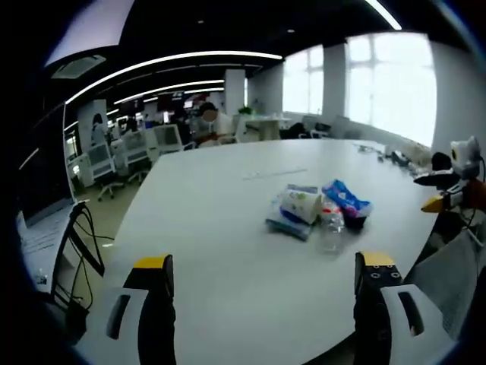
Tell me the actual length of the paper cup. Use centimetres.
9.4
